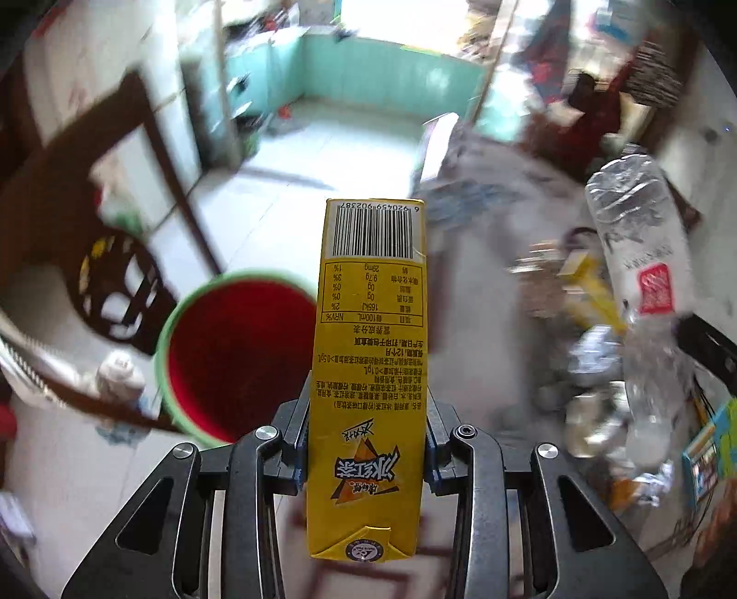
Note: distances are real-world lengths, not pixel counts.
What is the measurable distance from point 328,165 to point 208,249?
1.377 m

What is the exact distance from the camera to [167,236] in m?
1.202

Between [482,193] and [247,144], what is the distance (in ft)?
5.424

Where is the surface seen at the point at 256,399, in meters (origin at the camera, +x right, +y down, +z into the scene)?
(-0.178, 0.161, 0.429)

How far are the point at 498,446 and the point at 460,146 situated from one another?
22.00 inches

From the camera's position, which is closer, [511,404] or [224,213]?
[511,404]

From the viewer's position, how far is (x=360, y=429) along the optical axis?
0.257 ft

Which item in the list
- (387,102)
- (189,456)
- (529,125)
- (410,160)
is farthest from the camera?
(387,102)

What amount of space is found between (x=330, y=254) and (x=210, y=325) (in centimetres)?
36.2

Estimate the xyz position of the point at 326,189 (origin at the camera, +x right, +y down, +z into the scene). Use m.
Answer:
(-0.207, -0.633, 1.482)

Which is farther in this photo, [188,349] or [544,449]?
[188,349]

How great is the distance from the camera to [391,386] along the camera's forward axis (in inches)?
3.22

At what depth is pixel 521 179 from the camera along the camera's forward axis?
17.91 inches

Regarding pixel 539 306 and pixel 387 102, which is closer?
pixel 539 306

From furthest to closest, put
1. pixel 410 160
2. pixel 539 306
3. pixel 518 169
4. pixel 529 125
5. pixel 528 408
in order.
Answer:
pixel 410 160 > pixel 529 125 > pixel 518 169 > pixel 539 306 > pixel 528 408

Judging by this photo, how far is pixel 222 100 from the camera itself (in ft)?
3.578

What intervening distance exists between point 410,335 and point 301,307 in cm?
31.6

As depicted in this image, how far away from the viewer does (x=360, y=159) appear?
1685mm

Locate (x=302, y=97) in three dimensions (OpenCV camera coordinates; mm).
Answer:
(-596, -2006, 2188)

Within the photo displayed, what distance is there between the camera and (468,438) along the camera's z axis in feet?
0.242

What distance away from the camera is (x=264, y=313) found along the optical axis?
425 millimetres

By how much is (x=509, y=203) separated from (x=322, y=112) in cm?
233.9

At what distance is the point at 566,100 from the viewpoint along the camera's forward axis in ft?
2.125
